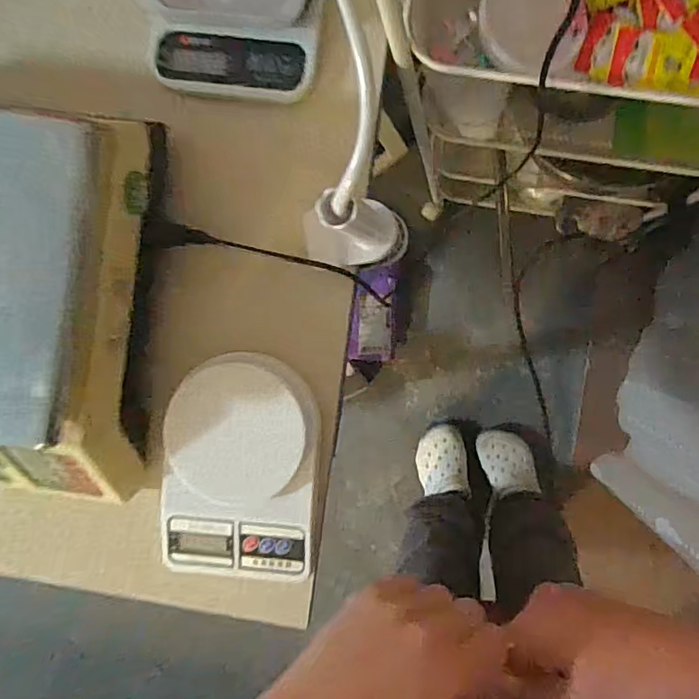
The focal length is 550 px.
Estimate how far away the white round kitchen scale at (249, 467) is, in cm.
45.9
